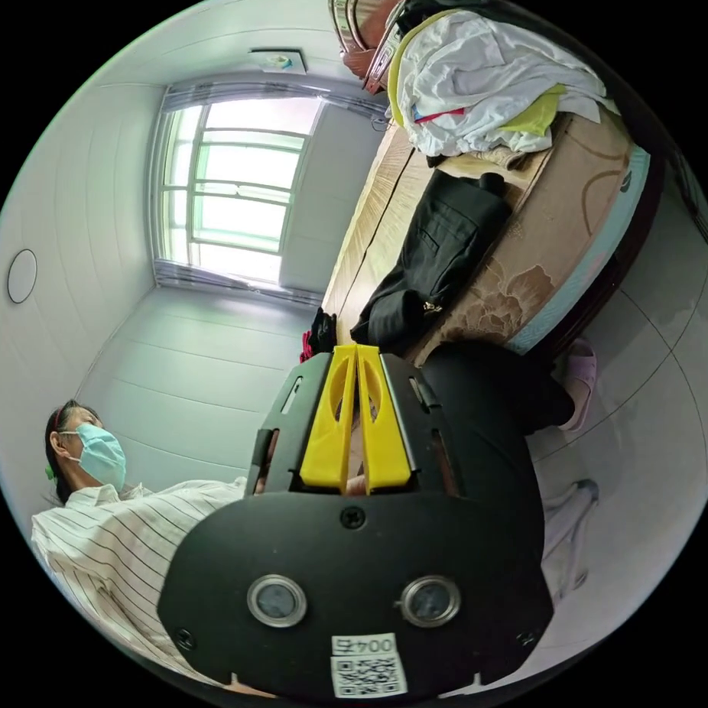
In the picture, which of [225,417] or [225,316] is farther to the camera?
[225,316]

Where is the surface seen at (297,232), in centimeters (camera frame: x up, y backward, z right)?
(151.8, -238.6, -70.6)

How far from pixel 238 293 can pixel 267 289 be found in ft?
1.539

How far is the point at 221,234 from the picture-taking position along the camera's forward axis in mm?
2384

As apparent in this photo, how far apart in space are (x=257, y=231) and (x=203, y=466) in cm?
279.7

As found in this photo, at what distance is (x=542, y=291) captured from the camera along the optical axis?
28.4cm

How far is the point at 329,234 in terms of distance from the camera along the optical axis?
2433 mm

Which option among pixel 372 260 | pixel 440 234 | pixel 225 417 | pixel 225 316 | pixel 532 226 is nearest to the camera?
pixel 532 226

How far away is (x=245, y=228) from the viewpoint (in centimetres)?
239.3

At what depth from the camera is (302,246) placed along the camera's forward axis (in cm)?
252.9

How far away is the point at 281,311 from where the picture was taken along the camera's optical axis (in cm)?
300.0

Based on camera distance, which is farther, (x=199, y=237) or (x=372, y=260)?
(x=199, y=237)

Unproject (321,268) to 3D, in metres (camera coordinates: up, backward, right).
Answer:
(1.163, -2.785, -0.447)

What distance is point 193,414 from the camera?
67.66 inches

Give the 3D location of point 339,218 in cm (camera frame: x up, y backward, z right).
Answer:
(163.1, -229.1, -17.7)

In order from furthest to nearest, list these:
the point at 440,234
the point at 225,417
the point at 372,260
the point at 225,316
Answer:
the point at 225,316 > the point at 225,417 > the point at 372,260 > the point at 440,234

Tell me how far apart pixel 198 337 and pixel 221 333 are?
0.301 metres

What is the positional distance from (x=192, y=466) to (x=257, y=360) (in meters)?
1.359

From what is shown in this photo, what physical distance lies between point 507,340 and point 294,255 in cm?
280.6

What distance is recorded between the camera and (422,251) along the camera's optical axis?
0.430 meters

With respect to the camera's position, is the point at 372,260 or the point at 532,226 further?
the point at 372,260

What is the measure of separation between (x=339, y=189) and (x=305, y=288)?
1.451m

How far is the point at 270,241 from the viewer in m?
2.567
